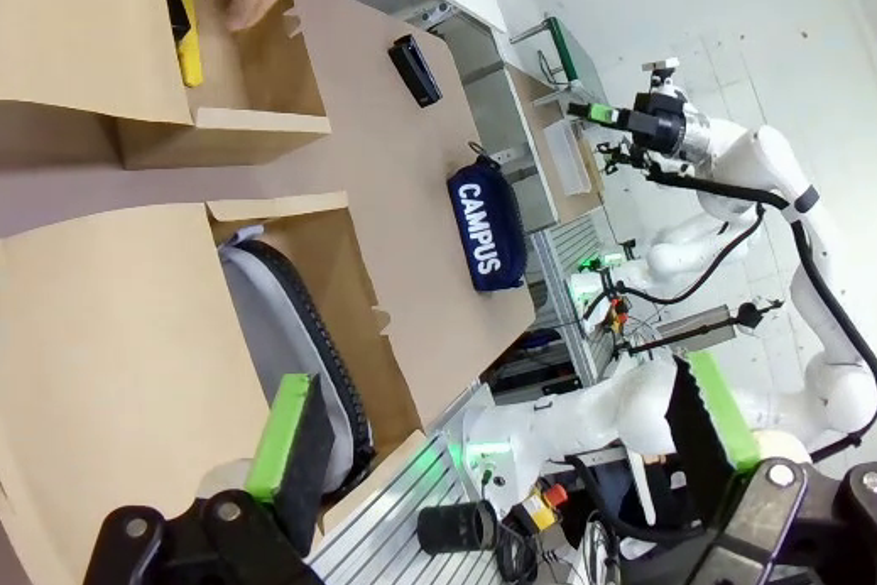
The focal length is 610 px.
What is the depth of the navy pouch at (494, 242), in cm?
101.5
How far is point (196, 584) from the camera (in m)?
0.087
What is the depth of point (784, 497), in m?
0.085
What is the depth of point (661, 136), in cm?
90.7
